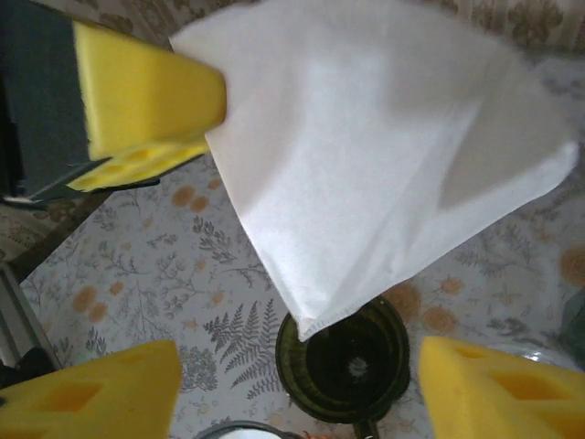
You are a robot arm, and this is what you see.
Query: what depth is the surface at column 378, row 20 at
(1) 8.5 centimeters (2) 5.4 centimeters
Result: (1)
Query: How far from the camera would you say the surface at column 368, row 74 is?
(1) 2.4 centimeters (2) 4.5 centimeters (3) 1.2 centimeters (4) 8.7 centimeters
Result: (4)
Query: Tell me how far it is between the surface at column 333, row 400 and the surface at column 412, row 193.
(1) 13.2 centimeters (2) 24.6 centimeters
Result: (2)
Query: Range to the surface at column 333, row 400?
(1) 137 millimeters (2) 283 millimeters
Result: (2)
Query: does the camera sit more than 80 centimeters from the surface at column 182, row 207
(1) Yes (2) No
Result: (2)
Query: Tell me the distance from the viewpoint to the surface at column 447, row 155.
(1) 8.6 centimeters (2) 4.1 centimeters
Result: (1)
